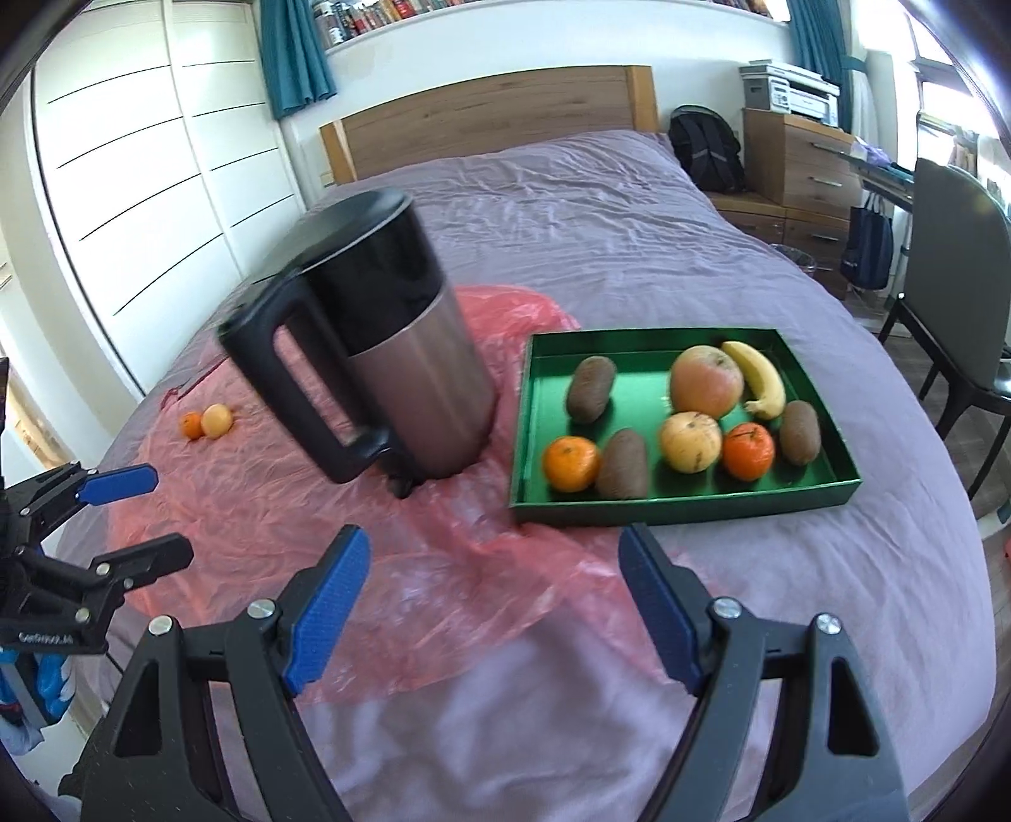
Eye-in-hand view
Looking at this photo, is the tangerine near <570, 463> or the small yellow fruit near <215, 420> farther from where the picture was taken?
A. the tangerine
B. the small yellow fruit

B

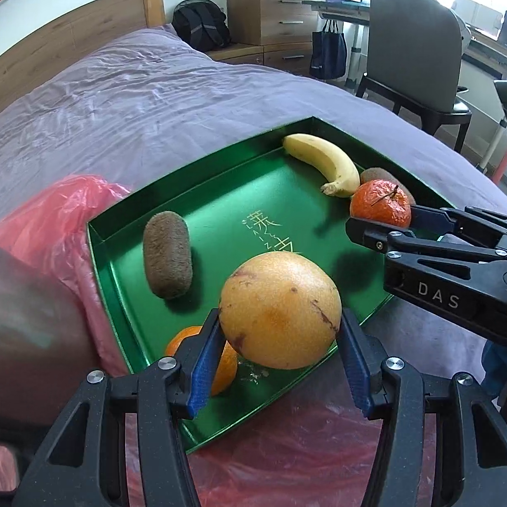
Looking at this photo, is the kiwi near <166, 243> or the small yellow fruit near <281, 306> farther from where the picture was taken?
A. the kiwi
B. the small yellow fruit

A

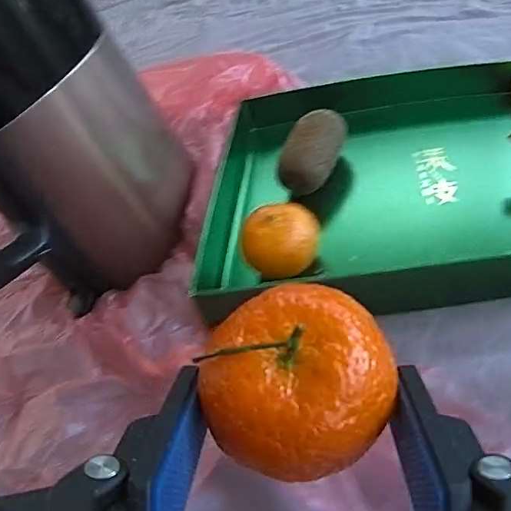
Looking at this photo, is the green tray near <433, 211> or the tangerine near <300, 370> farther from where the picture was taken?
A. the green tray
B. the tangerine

A

